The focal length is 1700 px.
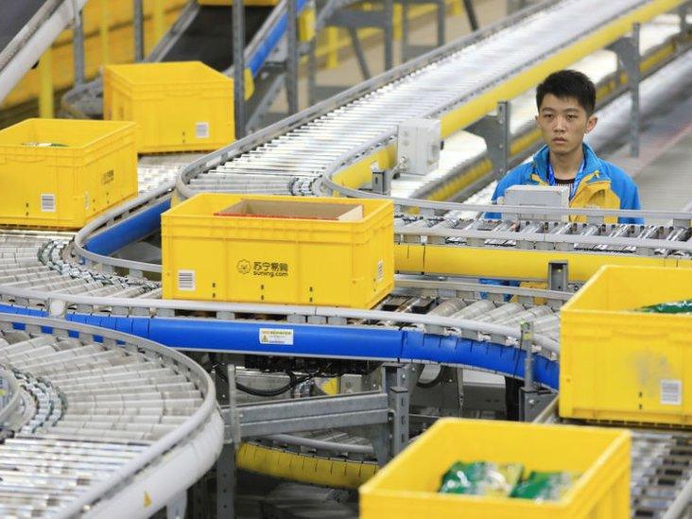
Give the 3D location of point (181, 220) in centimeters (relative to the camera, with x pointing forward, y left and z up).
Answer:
(667, 64, 15)

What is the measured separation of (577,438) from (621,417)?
1100 mm

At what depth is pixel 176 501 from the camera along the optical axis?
521cm

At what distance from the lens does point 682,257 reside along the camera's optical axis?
23.9ft

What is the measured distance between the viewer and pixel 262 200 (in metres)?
6.98

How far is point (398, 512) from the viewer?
3.80 m

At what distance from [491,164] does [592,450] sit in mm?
8094

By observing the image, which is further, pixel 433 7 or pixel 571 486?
pixel 433 7

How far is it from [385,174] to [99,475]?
13.6 ft

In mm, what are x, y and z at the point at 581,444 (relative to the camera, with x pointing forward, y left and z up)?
(4242, -590, -463)

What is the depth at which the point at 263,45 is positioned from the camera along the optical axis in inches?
549

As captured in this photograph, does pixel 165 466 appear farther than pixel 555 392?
No

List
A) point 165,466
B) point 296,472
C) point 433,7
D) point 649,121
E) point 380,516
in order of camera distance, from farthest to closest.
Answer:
point 433,7
point 649,121
point 296,472
point 165,466
point 380,516

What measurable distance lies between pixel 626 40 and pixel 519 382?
752 cm

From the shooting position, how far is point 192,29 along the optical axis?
14.9m

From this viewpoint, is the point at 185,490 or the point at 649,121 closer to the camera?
the point at 185,490

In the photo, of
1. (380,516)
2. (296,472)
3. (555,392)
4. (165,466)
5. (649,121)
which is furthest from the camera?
(649,121)

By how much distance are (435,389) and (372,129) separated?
2878 mm

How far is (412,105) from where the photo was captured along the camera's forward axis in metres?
11.3

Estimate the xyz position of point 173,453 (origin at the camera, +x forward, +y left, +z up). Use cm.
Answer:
(520, 53, -59)

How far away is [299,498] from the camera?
329 inches

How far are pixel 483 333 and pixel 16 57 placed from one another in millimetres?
5360

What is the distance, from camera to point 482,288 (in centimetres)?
701
